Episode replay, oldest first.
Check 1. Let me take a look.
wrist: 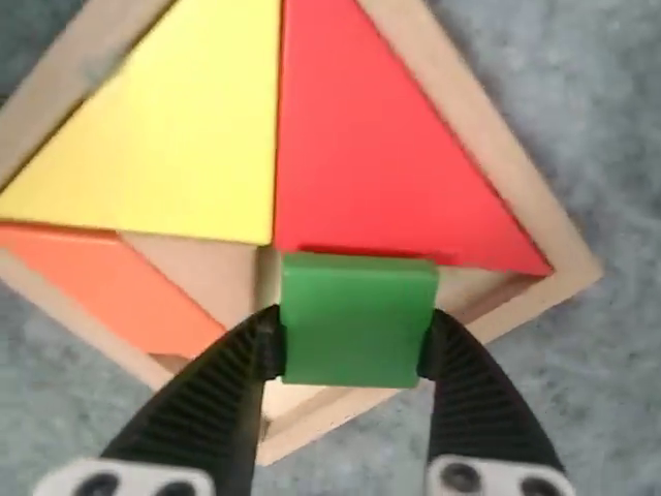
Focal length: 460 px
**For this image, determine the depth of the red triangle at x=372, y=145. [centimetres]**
Roughly 10.1 centimeters from the viewpoint.

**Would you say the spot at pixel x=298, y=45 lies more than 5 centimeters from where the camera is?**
Yes.

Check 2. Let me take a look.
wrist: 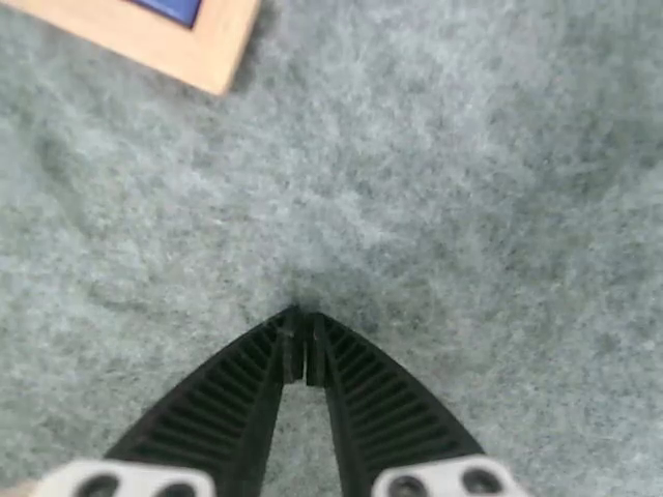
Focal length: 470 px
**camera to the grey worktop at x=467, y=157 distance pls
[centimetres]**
Maybe 11.0 centimeters.

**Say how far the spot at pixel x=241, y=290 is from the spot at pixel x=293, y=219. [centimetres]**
approx 2.2 centimeters

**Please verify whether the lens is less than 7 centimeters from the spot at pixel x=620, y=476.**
No.

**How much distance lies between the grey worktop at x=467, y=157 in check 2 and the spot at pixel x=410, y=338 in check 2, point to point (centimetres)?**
I get 4.8 centimeters.

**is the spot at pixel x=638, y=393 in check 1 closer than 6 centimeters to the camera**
No.

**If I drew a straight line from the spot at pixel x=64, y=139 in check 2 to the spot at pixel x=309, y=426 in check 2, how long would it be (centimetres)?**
I'd say 9.2 centimeters.

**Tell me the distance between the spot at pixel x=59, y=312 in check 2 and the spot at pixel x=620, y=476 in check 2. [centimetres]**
Roughly 16.4 centimeters in a straight line.

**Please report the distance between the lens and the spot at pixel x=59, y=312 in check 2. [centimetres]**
Roughly 11.3 centimeters.

